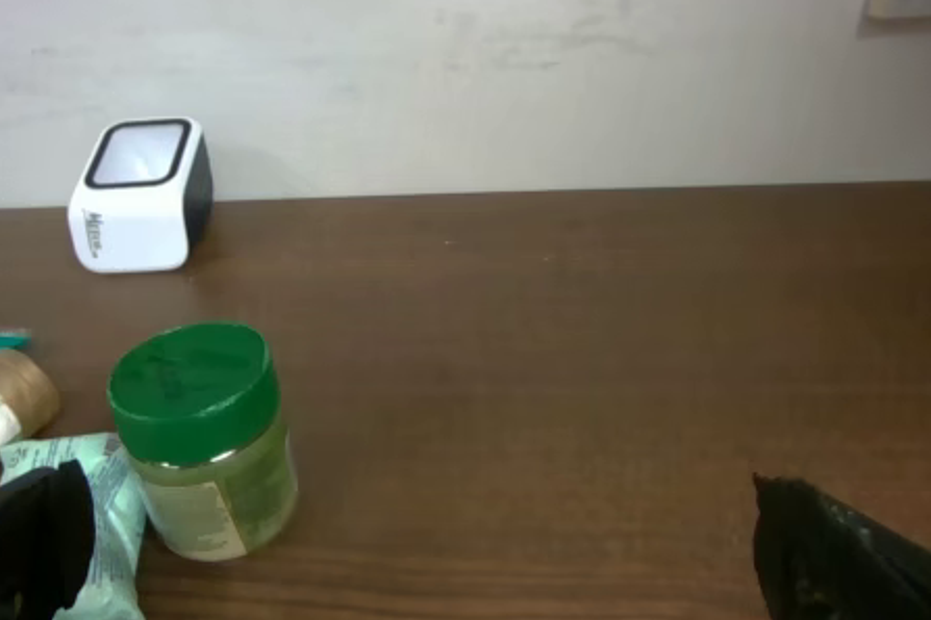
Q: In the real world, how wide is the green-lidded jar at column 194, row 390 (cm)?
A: About 5.9cm.
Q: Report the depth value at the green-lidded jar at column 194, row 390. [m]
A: About 0.266m.
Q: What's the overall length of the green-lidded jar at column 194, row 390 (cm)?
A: About 10.1cm.
